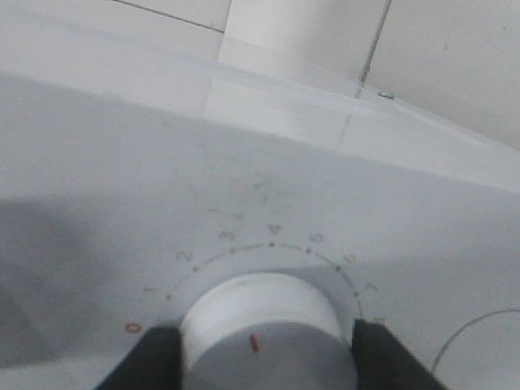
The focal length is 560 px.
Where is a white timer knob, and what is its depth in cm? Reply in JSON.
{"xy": [263, 372], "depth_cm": 10.7}
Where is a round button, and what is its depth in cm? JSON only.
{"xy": [498, 368], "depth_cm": 14.4}
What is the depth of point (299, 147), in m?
0.111
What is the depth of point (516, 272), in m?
0.133
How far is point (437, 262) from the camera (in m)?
0.128
